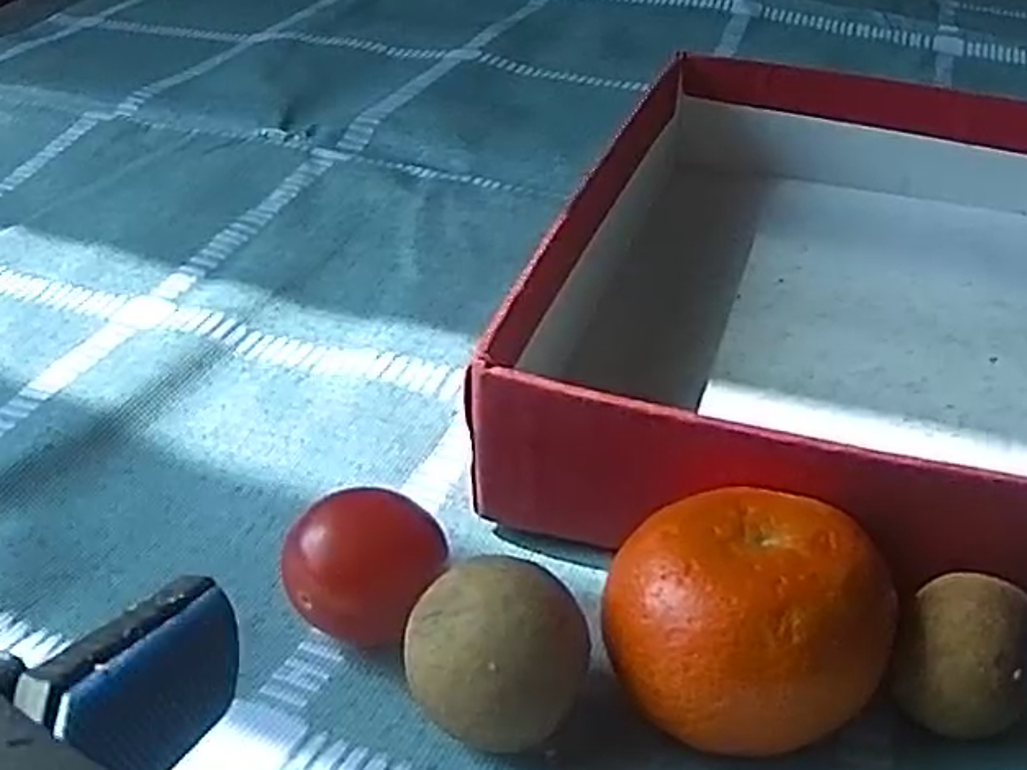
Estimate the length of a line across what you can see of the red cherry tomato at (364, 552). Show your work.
True size ≈ 2.5 cm
Edges: (319, 628), (401, 493)
Size in the image = √((401 - 319)² + (628 - 493)²) = 158 px
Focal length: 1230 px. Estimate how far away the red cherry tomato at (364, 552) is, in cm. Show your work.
Depth = focal length · true size / size in the image = 1230 · 2.5 / 158 = 19.5 cm
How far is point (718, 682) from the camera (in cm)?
16.4
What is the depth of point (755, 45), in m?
0.49
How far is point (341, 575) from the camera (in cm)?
18.3
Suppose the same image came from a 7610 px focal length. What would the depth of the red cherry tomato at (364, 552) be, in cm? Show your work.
Depth = focal length · true size / size in the image = 7610 · 2.5 / 158 = 120.4 cm
